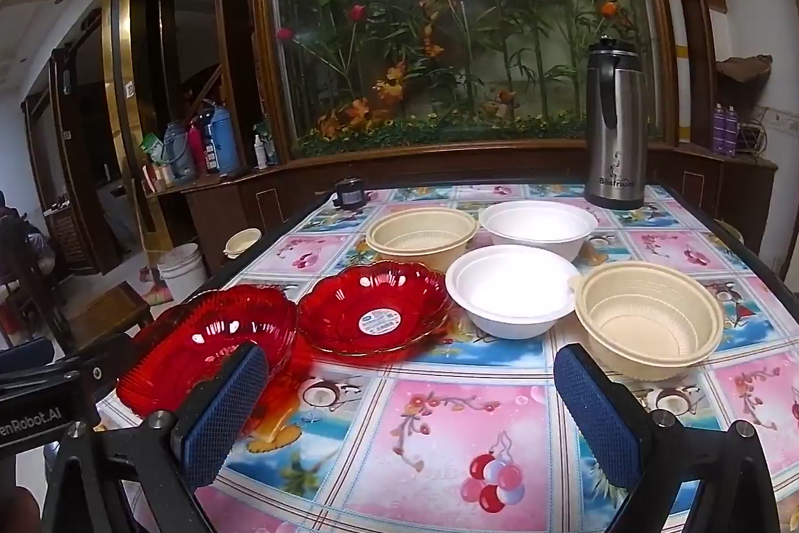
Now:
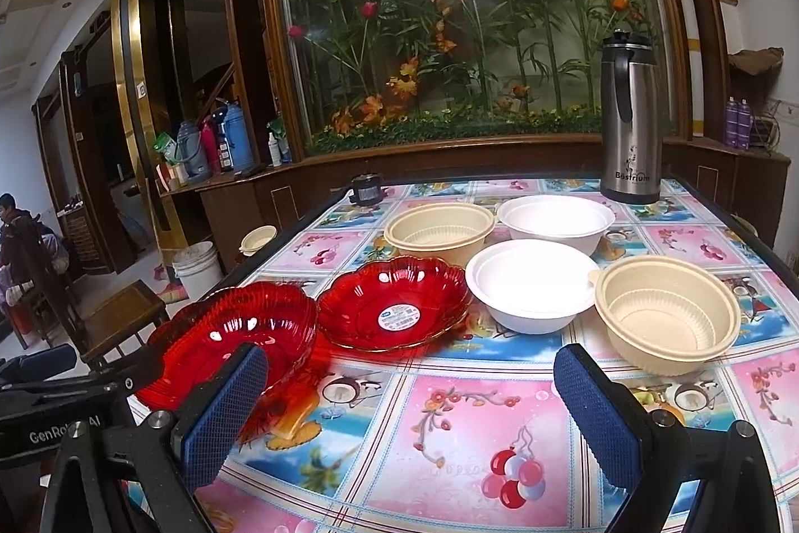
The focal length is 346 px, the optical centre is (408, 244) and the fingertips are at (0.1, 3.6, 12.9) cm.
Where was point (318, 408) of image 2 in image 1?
[298, 412]
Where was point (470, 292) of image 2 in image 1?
[450, 297]
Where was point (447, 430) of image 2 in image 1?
[426, 434]
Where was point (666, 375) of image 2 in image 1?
[647, 380]
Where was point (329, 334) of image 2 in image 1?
[310, 337]
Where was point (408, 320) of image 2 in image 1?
[388, 324]
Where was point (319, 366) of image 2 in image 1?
[299, 369]
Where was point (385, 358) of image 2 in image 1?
[365, 362]
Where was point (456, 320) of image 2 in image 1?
[436, 325]
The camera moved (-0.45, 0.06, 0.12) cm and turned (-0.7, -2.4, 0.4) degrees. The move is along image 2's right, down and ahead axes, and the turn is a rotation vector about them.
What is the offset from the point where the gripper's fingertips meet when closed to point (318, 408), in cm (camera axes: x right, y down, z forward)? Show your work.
Same point in image 1: (298, 412)
Lens distortion: too large to triangulate
Estimated depth: about 25.0 cm
Right of the camera: about -7.3 cm
Down from the camera: about 13.2 cm
Offset = (right, down, depth) - fingertips = (-7.3, 13.2, 25.0) - (0.1, 3.6, 12.9) = (-7.4, 9.6, 12.1) cm
Would the fingertips close on that exact spot? no
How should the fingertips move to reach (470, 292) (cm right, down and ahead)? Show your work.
Same point in image 1: (450, 297)
Lens distortion: small
Corrected for the turn = (450, 297) rotated by (0.7, 2.4, -0.4) degrees = (465, 293)
Parallax in x = 465 - 470 = -5 px, too small to triangulate
Estimated depth: about 32.1 cm
Right of the camera = (x - centre x) * depth / focal length = (470 - 408) * 32.1 / 346 = 5.8 cm
Down from the camera = (y - centre y) * depth / focal length = (292 - 244) * 32.1 / 346 = 4.5 cm
Offset = (right, down, depth) - fingertips = (5.8, 4.5, 32.1) - (0.1, 3.6, 12.9) = (5.7, 0.9, 19.2) cm
Would the fingertips close on that exact spot? no
